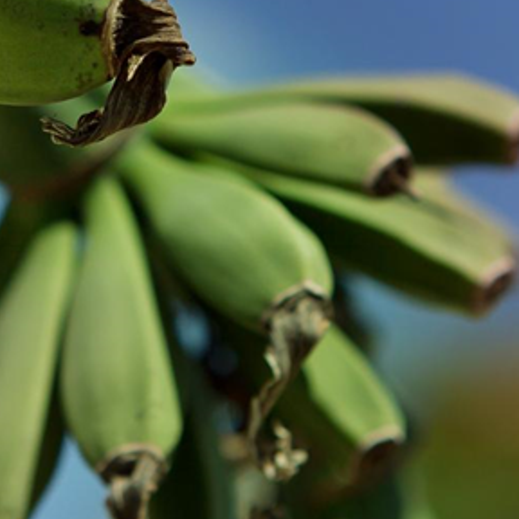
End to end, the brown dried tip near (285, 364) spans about 5.0 centimetres.
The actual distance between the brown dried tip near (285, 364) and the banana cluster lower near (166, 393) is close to 4.0 centimetres.
